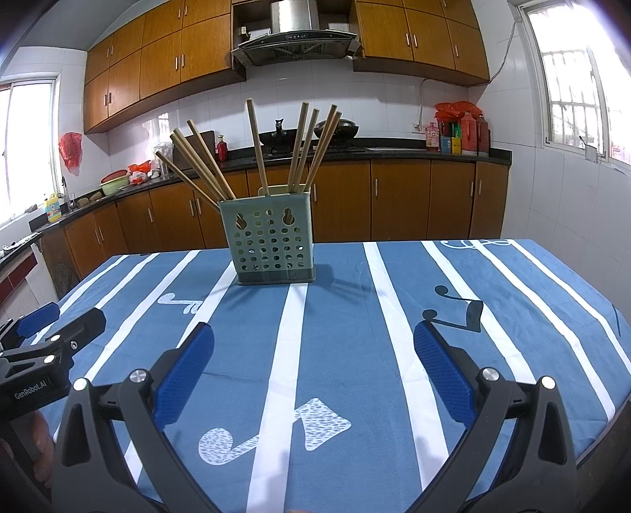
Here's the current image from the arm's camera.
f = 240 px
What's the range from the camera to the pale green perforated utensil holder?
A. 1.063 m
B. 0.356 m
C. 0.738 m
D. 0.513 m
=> B. 0.356 m
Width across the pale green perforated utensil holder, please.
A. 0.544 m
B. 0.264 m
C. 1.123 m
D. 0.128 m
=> D. 0.128 m
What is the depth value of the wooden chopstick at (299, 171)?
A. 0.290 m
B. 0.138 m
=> A. 0.290 m
